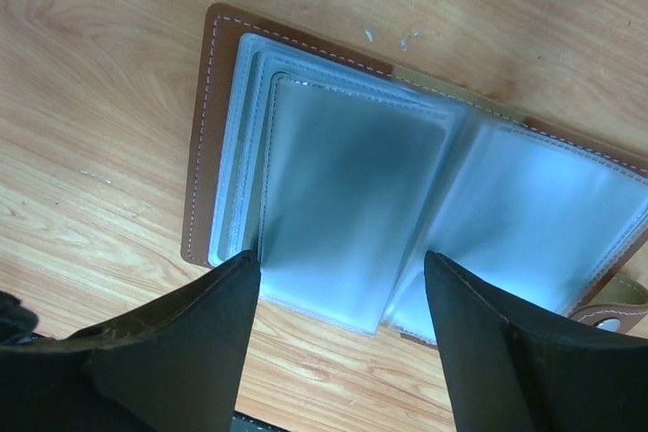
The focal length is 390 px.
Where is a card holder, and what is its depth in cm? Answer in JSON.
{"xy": [478, 184], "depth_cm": 12.6}
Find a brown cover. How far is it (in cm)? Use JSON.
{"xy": [231, 22], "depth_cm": 11.7}
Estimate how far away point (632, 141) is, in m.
0.12
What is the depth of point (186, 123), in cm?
13.9
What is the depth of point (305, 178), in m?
0.13
